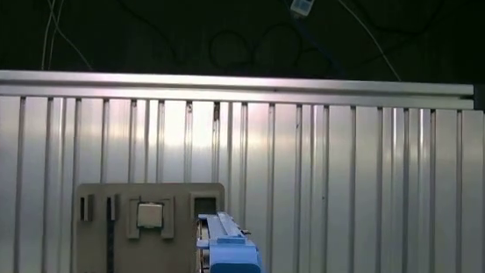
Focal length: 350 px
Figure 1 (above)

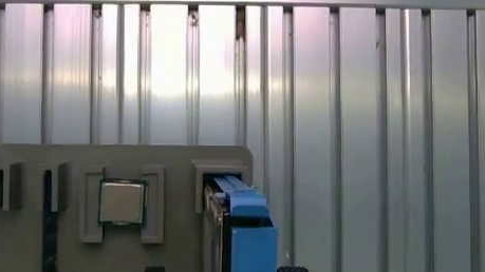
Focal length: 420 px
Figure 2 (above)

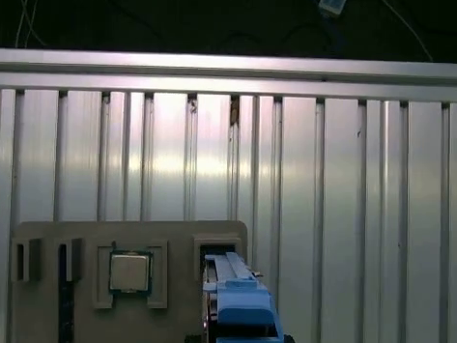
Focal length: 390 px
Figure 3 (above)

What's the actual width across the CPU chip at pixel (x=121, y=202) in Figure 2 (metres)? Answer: Around 0.032 meters across.
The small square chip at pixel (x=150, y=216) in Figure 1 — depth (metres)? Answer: That's 0.477 meters.
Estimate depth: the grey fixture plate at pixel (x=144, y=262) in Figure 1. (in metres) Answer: Maybe 0.486 meters.
